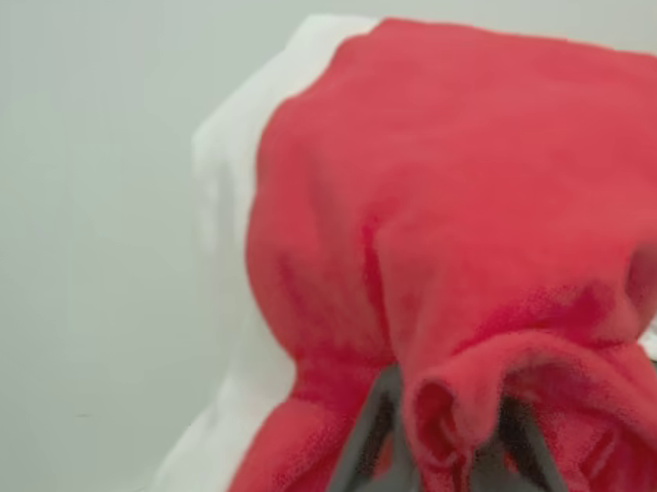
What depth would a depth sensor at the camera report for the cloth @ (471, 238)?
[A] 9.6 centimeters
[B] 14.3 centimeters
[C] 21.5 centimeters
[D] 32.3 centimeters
A
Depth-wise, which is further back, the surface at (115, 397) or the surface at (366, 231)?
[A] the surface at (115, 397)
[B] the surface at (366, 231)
A
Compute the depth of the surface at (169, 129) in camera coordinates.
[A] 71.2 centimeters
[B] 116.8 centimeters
A
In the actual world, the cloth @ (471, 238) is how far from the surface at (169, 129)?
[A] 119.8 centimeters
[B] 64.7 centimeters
B
